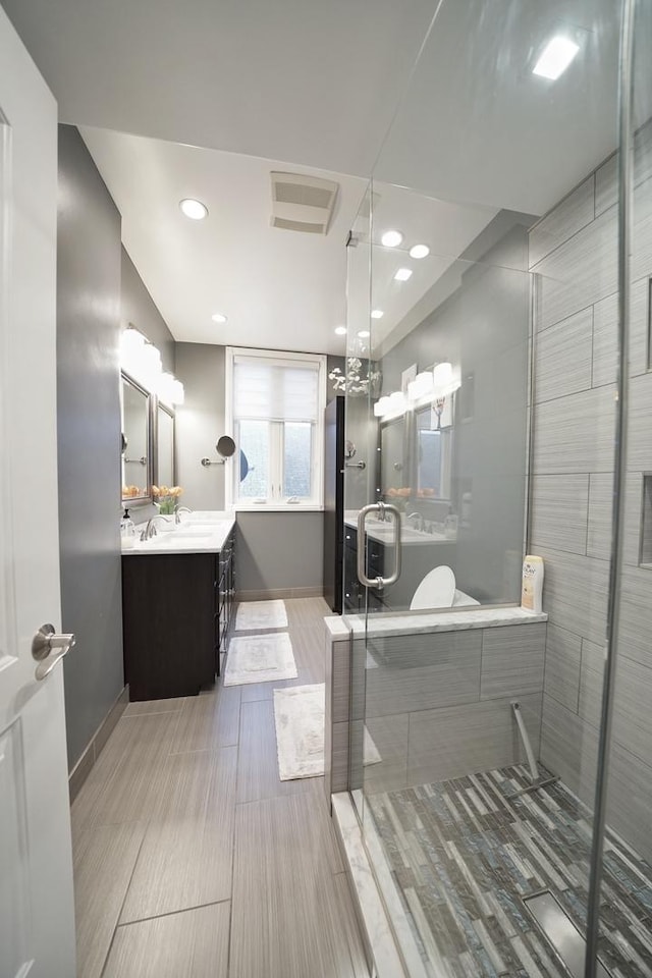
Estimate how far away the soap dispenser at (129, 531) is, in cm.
214.5
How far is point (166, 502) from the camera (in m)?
2.81
